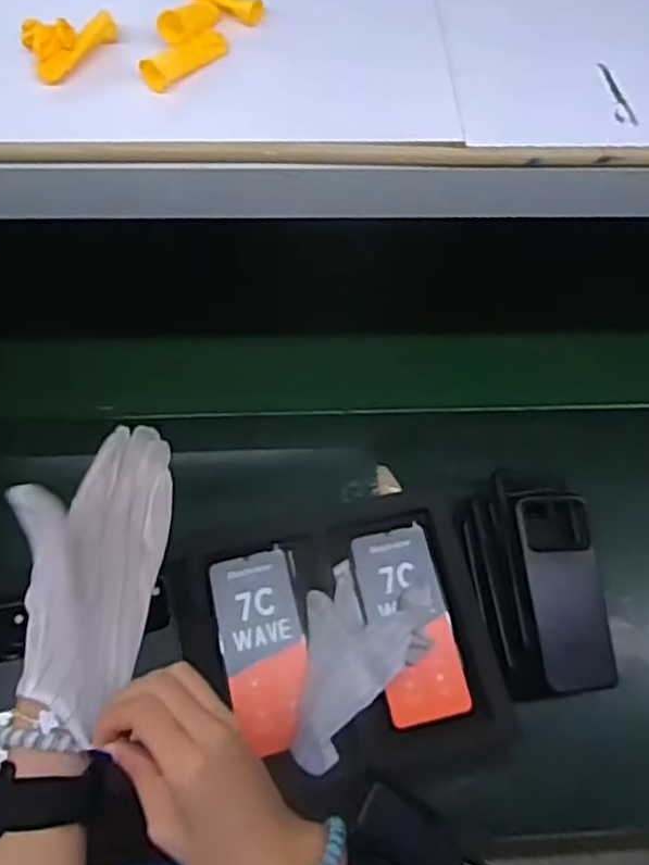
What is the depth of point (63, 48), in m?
0.43
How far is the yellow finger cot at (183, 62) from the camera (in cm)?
44.0
